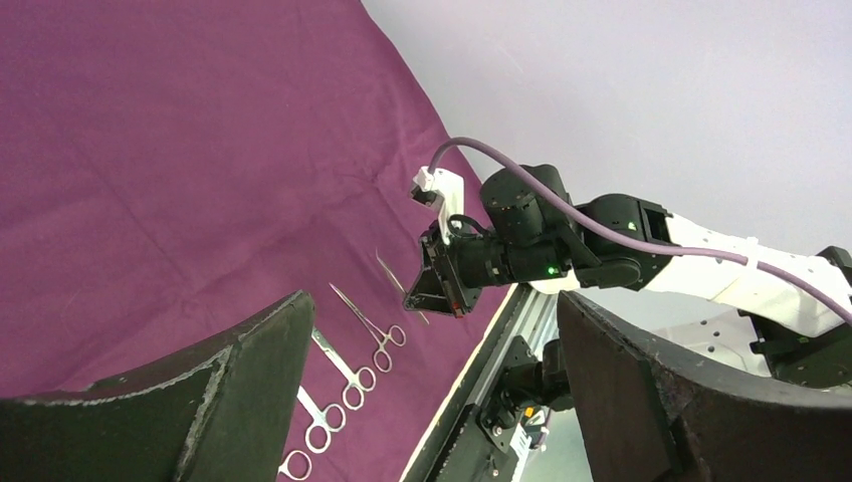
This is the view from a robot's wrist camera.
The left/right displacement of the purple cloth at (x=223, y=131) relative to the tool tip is 23.0 cm to the left.
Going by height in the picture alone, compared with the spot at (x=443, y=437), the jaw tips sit higher.
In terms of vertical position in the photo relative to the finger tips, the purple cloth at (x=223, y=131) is further up.
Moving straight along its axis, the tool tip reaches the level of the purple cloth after 31.5 cm.
